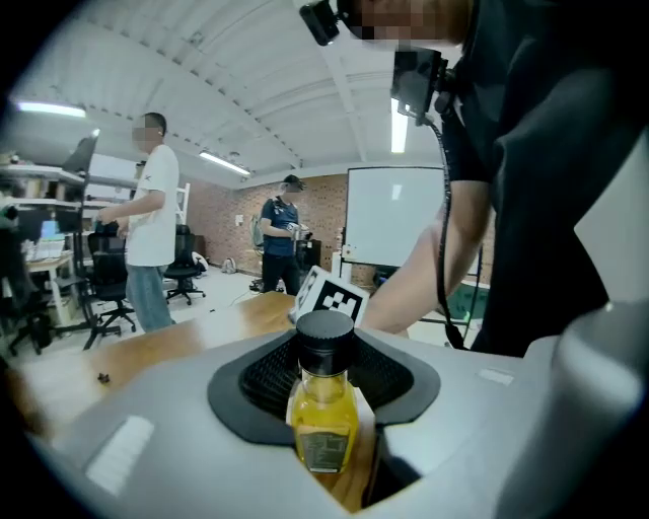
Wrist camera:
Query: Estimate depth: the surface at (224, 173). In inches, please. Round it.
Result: Approx. 144 in.
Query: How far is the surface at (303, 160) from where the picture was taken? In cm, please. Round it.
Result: Approx. 340 cm.
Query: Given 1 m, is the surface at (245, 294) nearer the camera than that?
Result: No.
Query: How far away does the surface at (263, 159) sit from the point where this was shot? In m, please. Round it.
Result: Approx. 3.34 m.
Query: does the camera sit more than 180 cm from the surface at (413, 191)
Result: No.
